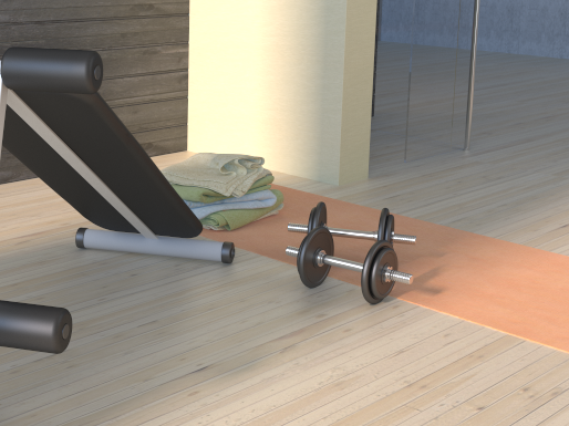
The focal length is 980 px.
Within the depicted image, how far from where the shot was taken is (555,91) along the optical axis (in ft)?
22.4

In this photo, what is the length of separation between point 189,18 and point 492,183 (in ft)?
4.90

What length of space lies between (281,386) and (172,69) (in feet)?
8.03

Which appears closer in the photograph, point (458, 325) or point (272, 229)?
point (458, 325)

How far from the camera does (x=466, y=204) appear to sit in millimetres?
3792

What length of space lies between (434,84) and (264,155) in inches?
33.2

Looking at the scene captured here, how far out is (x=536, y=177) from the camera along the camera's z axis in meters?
4.27

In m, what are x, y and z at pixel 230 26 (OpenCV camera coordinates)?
(-0.23, -0.81, 4.22)

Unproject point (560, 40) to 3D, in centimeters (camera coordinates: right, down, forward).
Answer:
(242, -153, 885)

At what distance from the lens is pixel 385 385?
7.31ft

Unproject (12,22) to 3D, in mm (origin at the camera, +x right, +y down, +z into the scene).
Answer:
(-1049, -734, 3678)

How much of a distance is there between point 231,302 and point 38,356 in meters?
0.60

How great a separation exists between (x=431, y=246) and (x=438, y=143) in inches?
54.9

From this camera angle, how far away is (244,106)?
4253 millimetres

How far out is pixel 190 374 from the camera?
7.30 feet

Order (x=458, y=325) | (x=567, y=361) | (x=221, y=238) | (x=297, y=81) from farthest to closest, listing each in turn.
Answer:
(x=297, y=81) > (x=221, y=238) > (x=458, y=325) > (x=567, y=361)

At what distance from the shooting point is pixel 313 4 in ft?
12.8

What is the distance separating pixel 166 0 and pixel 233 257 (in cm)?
171

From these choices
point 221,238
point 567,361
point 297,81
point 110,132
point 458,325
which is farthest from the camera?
point 297,81

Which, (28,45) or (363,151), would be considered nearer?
(28,45)

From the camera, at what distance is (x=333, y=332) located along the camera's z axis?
251cm

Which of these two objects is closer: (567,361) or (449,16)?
(567,361)

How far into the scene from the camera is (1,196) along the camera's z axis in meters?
3.62
